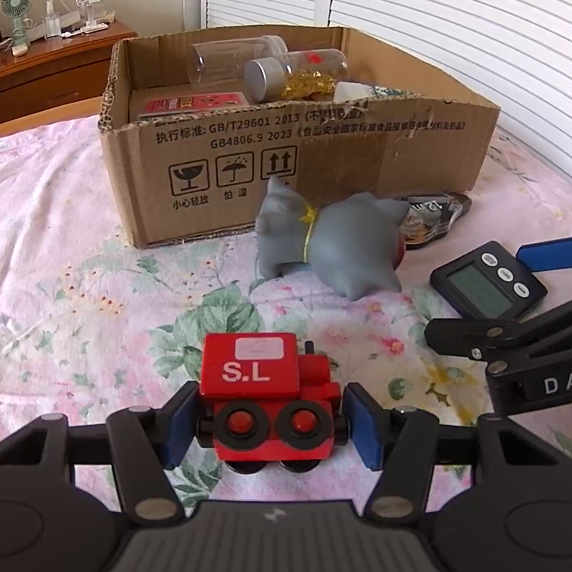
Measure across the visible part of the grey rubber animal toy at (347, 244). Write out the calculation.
Real span ~ 7.3 cm
Opposite edges: (255, 229), (403, 254)
Apparent span = sqrt((403 - 255)**2 + (254 - 229)**2) = 150 px
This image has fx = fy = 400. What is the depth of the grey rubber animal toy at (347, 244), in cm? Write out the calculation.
Depth = focal length * real span / apparent span = 400 * 7.3 / 150 = 19.5 cm
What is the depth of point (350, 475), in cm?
14.5
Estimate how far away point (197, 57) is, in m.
0.310
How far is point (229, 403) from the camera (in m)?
0.128
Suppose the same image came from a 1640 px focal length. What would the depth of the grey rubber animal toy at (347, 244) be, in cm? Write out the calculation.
Depth = focal length * real span / apparent span = 1640 * 7.3 / 150 = 79.8 cm
